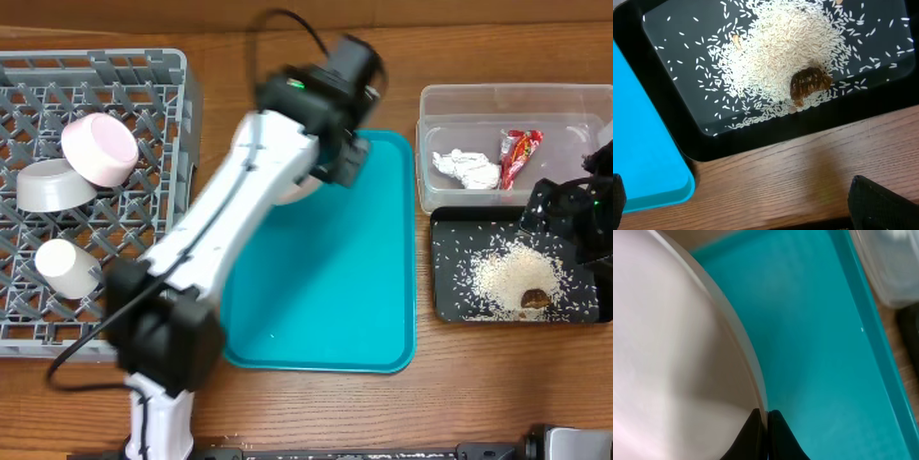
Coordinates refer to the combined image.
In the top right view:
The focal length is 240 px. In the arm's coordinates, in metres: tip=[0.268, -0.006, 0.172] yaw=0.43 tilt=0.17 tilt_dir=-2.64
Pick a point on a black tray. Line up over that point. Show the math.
Black tray: pixel (672, 15)
Where the gripper would land: (764, 65)
Gap right in the picture ≈ -0.100 m
Gap up in the picture ≈ 0.047 m
Picture right, in the arm's axes = (cos(yaw), sin(yaw)) = (cos(0.43), sin(0.43)) = (0.909, 0.417)
Picture up, in the arm's axes = (-sin(yaw), cos(yaw)) = (-0.417, 0.909)
Move = gap right × picture right + gap up × picture up = -0.100 × (0.909, 0.417) + 0.047 × (-0.417, 0.909) = (-0.110, 0.001) m
Goal = tip + move = (0.268, -0.006) + (-0.110, 0.001) = (0.158, -0.005) m
Distance to move = √((-0.110)² + 0.001²) = 0.110 m
Already lined up (within 0.02 m)? 0.110 ≥ 0.02, so no
